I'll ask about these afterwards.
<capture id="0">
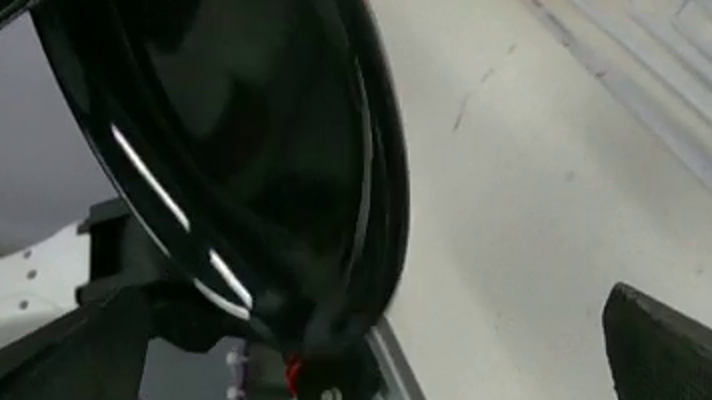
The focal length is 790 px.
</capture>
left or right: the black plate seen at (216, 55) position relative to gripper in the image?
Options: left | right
left
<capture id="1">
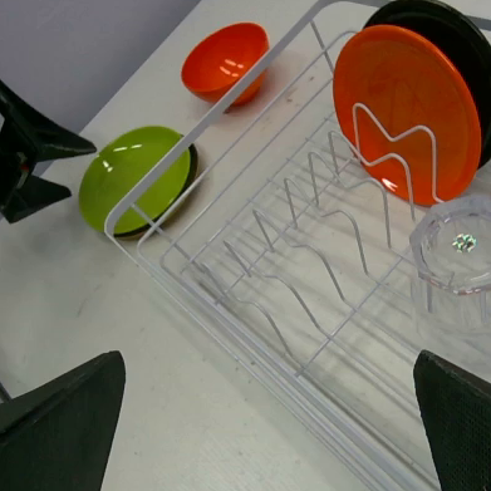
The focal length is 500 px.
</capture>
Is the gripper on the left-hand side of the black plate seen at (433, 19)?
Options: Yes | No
Yes
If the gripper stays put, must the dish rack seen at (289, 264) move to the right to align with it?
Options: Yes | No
No
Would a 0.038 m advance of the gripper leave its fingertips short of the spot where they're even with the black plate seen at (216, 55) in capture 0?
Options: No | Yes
Yes
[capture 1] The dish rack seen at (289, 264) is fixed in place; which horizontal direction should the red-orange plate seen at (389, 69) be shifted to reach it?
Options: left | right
left
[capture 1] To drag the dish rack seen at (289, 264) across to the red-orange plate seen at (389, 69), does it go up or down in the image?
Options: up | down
up
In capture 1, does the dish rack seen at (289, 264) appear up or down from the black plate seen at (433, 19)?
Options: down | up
down
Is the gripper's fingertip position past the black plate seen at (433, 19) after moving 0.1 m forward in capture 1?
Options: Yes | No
No
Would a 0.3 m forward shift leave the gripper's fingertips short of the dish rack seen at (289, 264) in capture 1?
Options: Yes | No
No
